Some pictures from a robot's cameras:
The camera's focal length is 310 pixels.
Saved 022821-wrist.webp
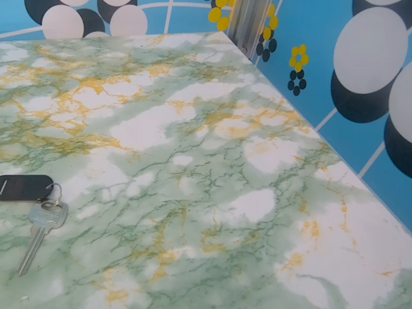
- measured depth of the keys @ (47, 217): 19.1 cm
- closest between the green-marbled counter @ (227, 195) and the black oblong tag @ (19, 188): the black oblong tag
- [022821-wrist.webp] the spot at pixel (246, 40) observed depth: 48.9 cm
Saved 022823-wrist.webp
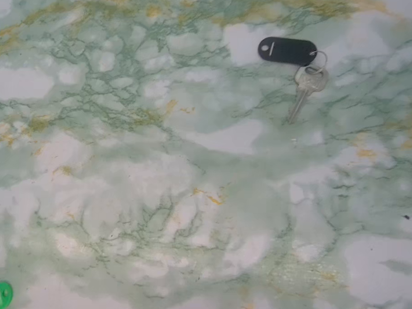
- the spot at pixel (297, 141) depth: 27.2 cm
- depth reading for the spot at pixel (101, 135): 28.0 cm
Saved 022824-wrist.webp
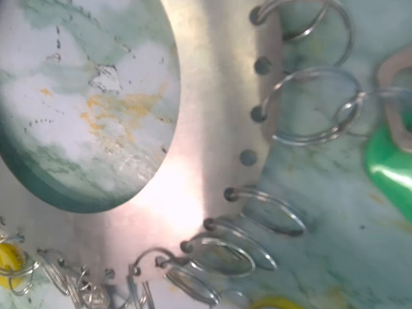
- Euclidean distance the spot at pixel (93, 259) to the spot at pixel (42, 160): 4.4 cm
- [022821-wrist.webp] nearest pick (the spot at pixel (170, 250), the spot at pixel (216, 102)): the spot at pixel (170, 250)
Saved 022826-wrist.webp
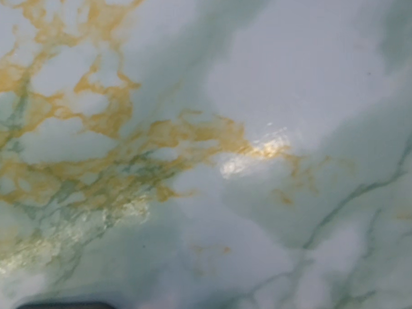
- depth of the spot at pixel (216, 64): 9.7 cm
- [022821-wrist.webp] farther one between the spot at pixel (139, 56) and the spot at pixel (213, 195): the spot at pixel (139, 56)
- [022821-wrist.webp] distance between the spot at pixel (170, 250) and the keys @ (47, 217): 8.6 cm
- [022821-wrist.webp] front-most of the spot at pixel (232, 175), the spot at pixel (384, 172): the spot at pixel (232, 175)
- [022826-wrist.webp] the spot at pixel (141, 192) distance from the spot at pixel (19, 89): 5.3 cm
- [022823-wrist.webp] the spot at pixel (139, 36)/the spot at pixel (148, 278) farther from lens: the spot at pixel (139, 36)
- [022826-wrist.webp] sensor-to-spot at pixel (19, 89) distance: 9.3 cm
